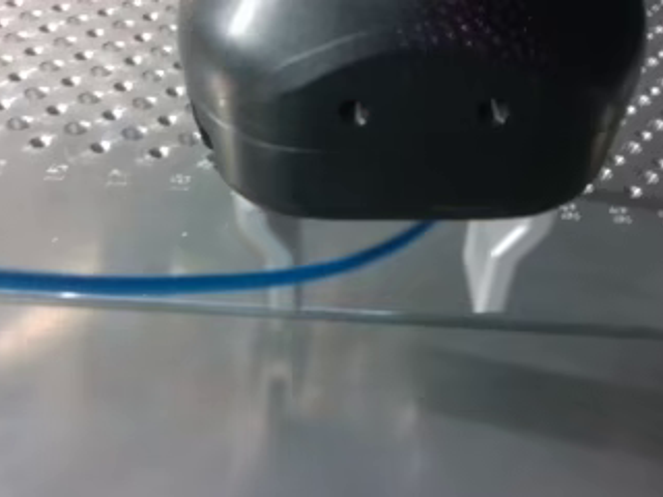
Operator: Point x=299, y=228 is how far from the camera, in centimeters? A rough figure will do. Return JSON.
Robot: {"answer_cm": 21}
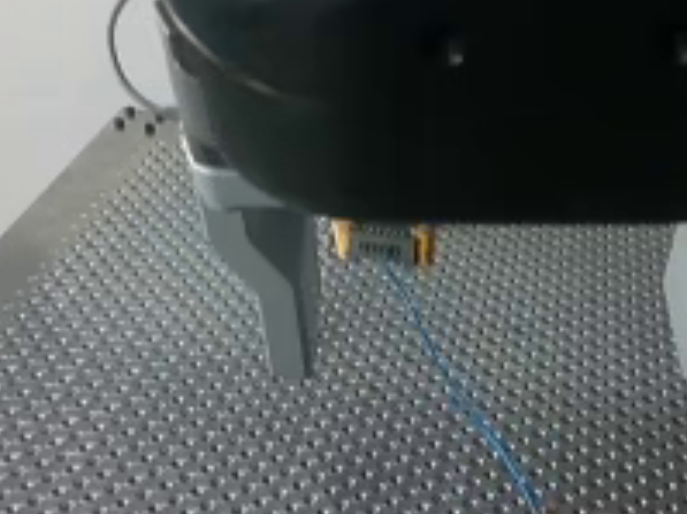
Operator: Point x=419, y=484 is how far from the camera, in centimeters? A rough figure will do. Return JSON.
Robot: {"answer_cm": 67}
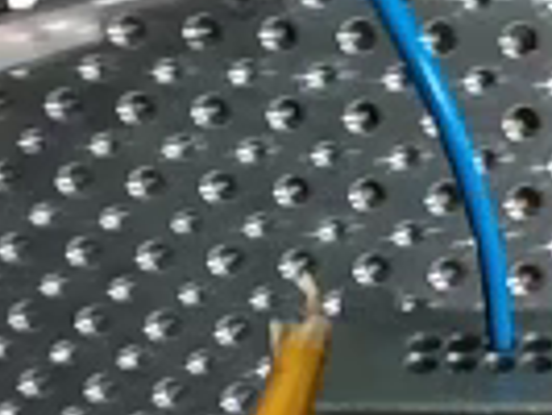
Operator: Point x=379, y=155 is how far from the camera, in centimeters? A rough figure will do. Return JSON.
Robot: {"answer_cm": 31}
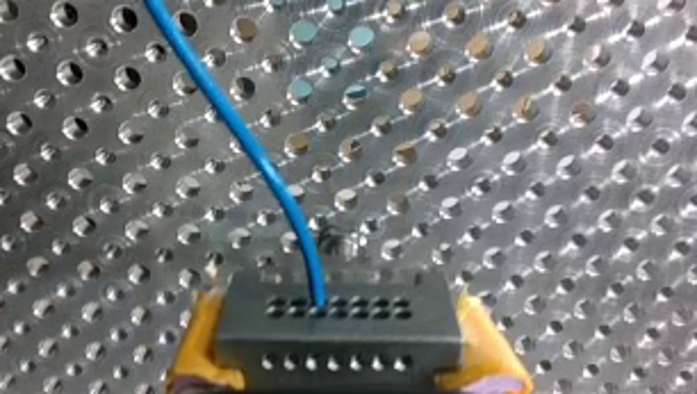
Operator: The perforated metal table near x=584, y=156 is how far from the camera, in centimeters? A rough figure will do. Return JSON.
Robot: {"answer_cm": 25}
